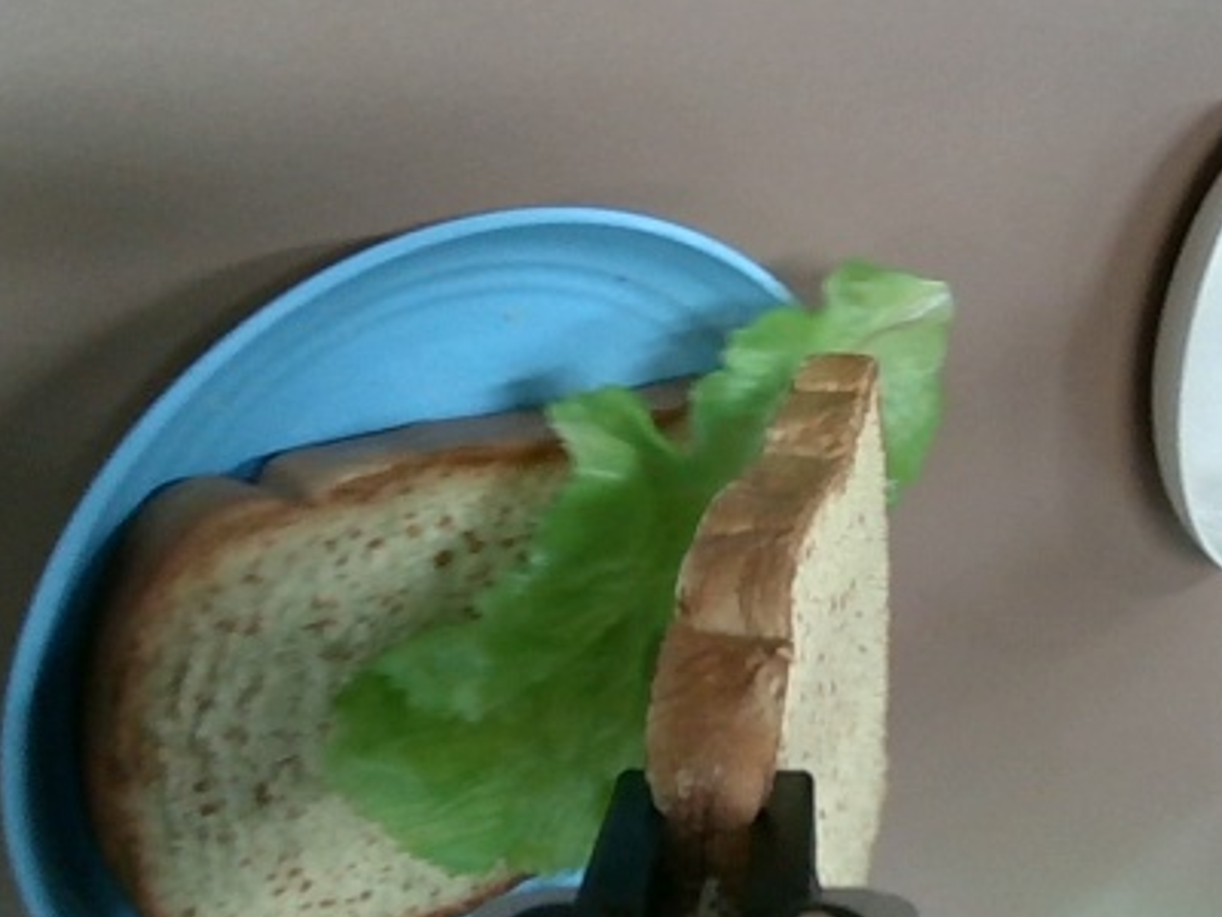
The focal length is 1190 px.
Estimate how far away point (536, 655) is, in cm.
25.0
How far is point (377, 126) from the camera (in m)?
0.23
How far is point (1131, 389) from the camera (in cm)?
42.0
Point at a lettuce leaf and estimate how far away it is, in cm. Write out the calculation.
Pixel: (487, 732)
Edge pixels: (395, 833), (883, 269)
Apparent size = sqrt((883 - 395)**2 + (833 - 269)**2) = 746 px
Actual size ~ 16.1 cm
Distance = focal length * actual size / apparent size = 1190 * 16.1 / 746 = 25.7 cm
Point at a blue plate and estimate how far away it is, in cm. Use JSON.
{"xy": [508, 310], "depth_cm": 25.5}
